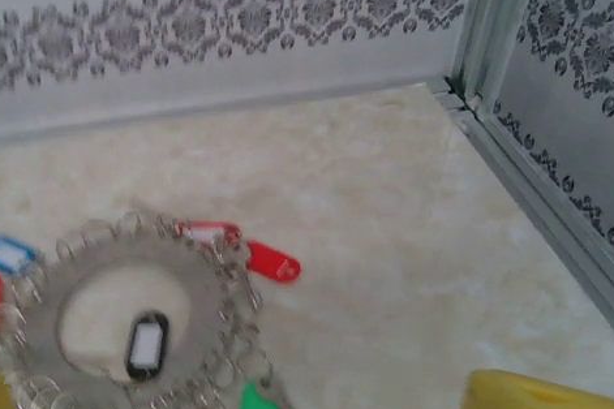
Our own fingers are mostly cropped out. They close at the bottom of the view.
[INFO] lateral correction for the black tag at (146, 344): Left.
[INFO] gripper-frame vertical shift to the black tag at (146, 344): 14.2 centimetres down.
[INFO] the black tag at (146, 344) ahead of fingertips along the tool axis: 17.5 centimetres.
